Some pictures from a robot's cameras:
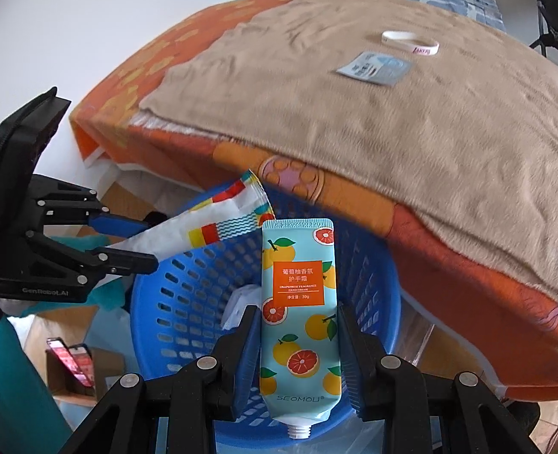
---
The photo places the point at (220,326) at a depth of 37.5 cm.
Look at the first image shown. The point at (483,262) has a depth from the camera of 13.1 cm.
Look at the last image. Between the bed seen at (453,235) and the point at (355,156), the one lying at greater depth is the point at (355,156).
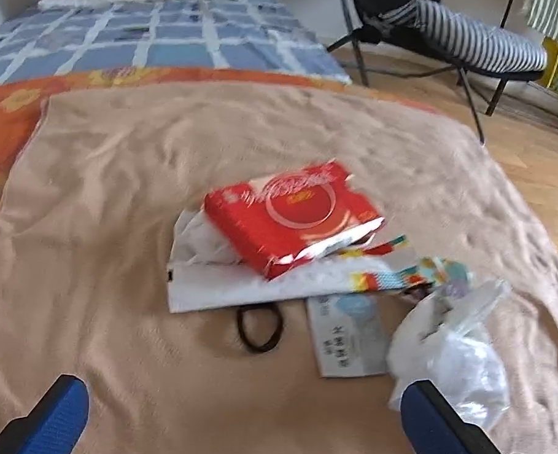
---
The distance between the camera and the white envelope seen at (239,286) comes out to 26.1 cm.
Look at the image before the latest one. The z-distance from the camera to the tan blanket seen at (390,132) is 18.2 cm.
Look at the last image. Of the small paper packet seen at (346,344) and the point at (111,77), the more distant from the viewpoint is the point at (111,77).
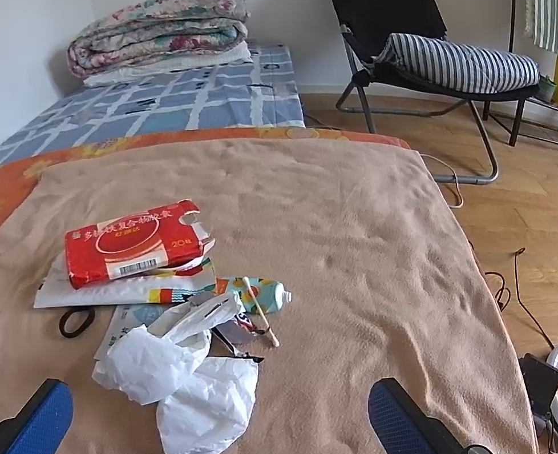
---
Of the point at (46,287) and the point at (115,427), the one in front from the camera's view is the point at (115,427).
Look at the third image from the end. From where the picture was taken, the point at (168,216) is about 63.2 cm away.
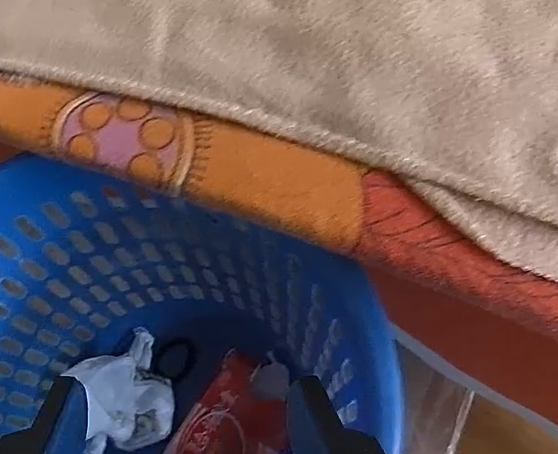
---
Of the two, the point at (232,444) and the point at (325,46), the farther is the point at (232,444).
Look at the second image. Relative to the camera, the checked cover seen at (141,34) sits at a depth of 75.9 cm.
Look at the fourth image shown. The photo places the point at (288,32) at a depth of 16.0 cm.
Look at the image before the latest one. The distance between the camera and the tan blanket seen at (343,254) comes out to 37.3 cm.
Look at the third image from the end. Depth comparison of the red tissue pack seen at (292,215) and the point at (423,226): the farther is the point at (423,226).
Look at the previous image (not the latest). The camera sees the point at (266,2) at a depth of 152.0 cm.
